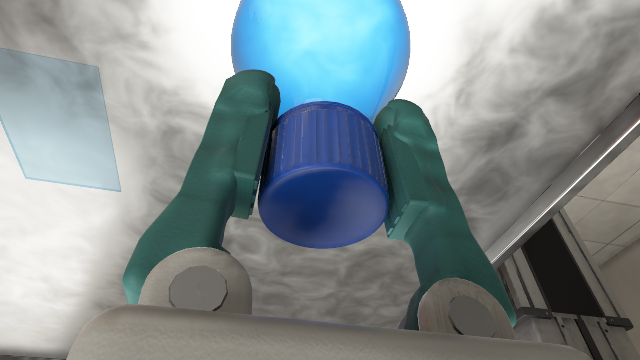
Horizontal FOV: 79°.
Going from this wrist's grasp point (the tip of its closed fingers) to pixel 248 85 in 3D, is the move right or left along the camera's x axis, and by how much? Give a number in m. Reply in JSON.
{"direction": "left", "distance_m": 0.021}

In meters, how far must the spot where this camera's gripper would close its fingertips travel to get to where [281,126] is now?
0.02

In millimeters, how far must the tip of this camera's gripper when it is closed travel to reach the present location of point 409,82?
286

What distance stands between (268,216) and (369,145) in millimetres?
32

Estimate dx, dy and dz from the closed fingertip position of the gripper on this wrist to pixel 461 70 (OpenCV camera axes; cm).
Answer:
(13.5, -8.6, 25.2)

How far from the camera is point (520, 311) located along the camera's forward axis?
648mm

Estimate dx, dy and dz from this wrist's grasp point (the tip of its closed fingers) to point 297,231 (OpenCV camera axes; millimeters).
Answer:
(-8, 34, -17)

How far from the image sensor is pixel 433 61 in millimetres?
367

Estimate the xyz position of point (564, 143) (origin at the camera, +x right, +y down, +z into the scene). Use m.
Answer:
(0.280, -0.042, 0.442)

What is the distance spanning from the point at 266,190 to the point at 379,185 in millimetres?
27

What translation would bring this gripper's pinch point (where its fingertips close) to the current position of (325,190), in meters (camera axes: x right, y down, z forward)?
(0.000, 0.022, -0.028)

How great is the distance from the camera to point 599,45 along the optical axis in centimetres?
35.7

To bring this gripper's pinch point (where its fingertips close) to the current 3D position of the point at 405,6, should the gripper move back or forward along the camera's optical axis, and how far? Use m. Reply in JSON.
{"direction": "forward", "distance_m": 0.208}

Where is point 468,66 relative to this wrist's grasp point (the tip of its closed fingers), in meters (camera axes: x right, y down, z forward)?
(0.141, -0.089, 0.249)

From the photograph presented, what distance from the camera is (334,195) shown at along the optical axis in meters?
0.09

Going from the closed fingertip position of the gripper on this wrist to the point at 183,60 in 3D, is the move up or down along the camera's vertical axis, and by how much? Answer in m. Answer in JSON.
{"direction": "up", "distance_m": 0.093}

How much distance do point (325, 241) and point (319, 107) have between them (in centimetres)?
3.7

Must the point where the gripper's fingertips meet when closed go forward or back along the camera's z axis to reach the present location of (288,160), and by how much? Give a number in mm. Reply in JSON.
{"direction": "back", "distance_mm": 29}

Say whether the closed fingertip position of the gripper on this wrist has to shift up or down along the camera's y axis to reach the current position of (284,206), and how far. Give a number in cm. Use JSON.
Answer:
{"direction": "down", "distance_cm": 2.6}

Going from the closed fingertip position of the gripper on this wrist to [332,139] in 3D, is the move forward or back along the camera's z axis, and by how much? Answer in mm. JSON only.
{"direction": "back", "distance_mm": 27}
